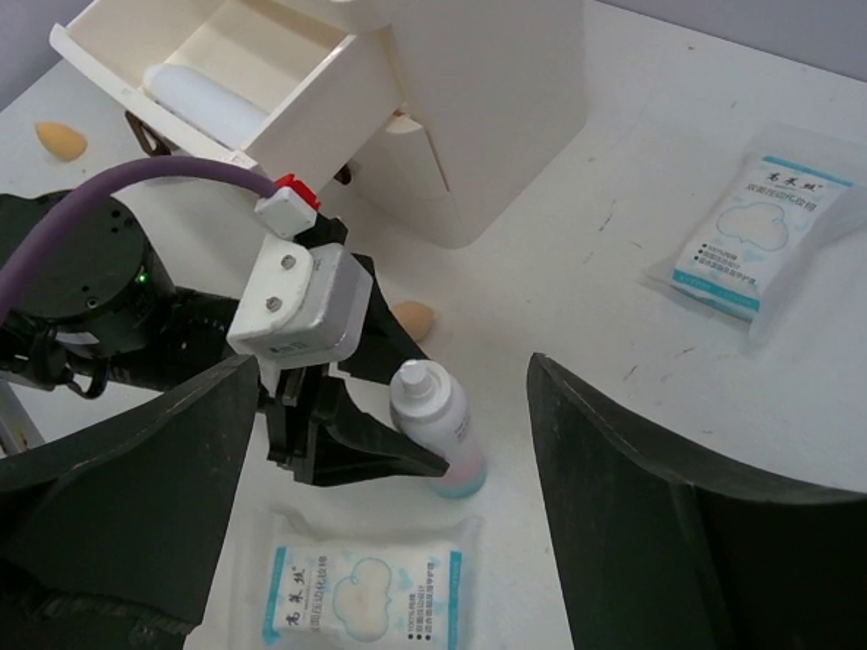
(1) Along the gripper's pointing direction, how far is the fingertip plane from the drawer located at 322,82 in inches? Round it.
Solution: 9 inches.
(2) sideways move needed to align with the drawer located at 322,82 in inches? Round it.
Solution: Left 2 inches.
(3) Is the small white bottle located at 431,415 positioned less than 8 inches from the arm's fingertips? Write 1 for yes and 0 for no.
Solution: 1
